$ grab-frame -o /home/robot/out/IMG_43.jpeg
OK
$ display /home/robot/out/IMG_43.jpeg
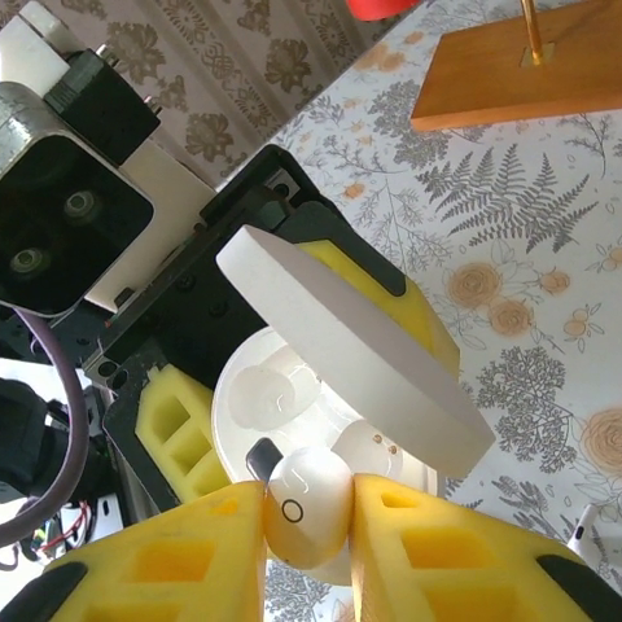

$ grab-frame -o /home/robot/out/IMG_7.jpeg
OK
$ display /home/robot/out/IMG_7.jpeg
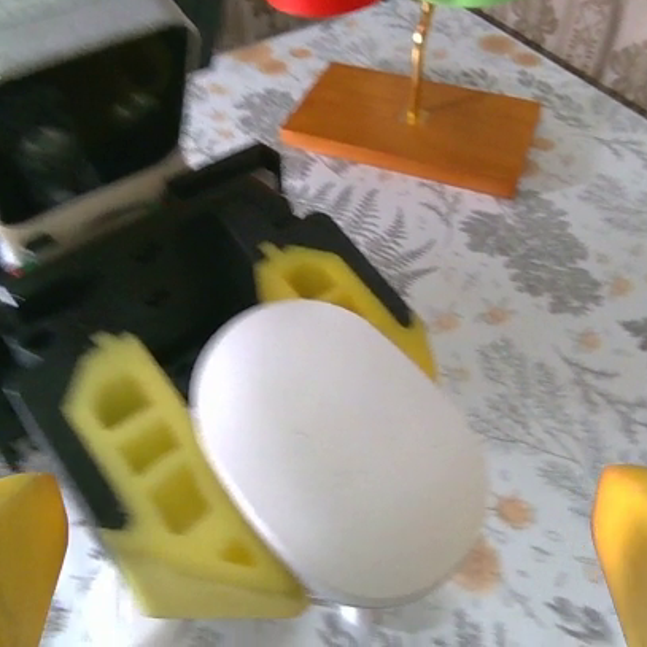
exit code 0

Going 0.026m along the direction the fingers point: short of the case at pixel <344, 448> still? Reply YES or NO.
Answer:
NO.
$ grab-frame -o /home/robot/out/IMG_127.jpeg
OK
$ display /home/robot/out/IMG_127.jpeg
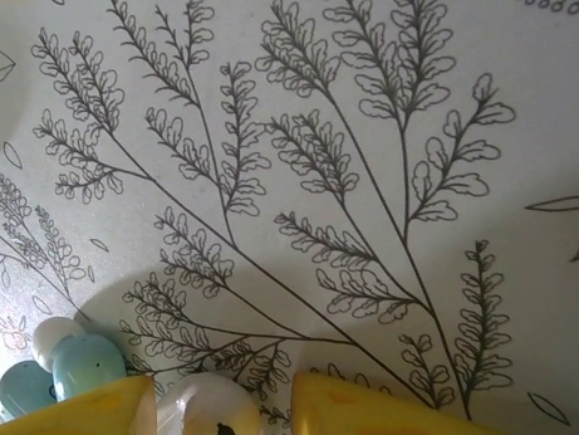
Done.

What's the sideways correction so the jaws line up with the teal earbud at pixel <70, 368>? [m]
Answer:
left 0.032
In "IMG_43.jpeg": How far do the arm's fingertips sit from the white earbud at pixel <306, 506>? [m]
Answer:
0.010
